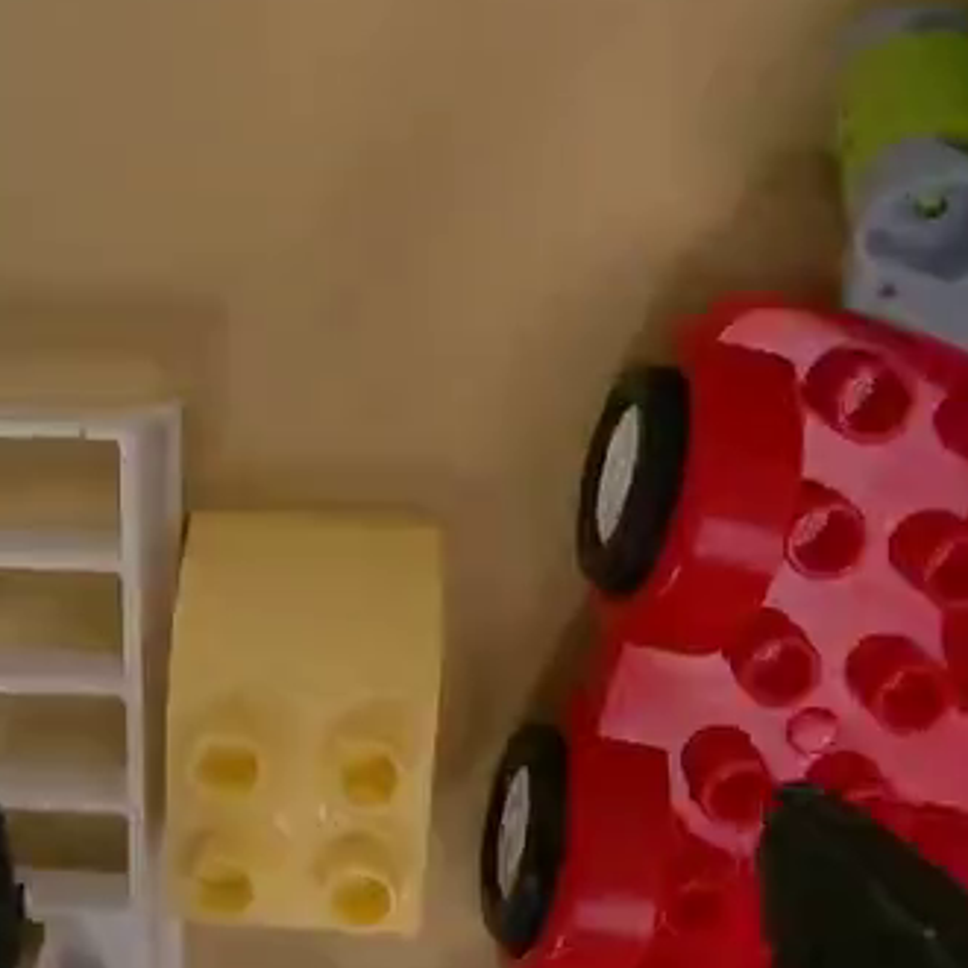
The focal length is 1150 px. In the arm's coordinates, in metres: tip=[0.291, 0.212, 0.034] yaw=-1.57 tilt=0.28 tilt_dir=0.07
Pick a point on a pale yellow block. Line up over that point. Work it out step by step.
Pale yellow block: at (306, 717)
Going straight down, the gripper lands at: (397, 670)
Error right in the image ≈ -0.011 m
Error up in the image ≈ -0.006 m
Image right, in the arm's axes = (cos(yaw), sin(yaw)) = (cos(-1.57), sin(-1.57)) = (0.001, -1.000)
Image up, in the arm's axes = (-sin(yaw), cos(yaw)) = (1.000, 0.001)
Move = error right × image right + error up × image up = -0.011 × (0.001, -1.000) + (-0.006) × (1.000, 0.001) = (-0.006, 0.011) m
Target = tip + move = (0.291, 0.212) + (-0.006, 0.011) = (0.285, 0.223) m
Distance to move = √((-0.006)² + 0.011²) = 0.013 m
Lined up before the move (within 0.02 m)? 0.013 < 0.02, so yes
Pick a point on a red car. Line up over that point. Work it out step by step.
Red car: at (787, 661)
Going straight down, the gripper lands at: (397, 670)
Error right in the image ≈ 0.045 m
Error up in the image ≈ 0.001 m
Image right, in the arm's axes = (cos(yaw), sin(yaw)) = (cos(-1.57), sin(-1.57)) = (0.001, -1.000)
Image up, in the arm's axes = (-sin(yaw), cos(yaw)) = (1.000, 0.001)
Move = error right × image right + error up × image up = 0.045 × (0.001, -1.000) + 0.001 × (1.000, 0.001) = (0.001, -0.045) m
Target = tip + move = (0.291, 0.212) + (0.001, -0.045) = (0.292, 0.167) m
Distance to move = √(0.001² + (-0.045)²) = 0.045 m
Lined up before the move (within 0.02 m)? 0.045 ≥ 0.02, so no
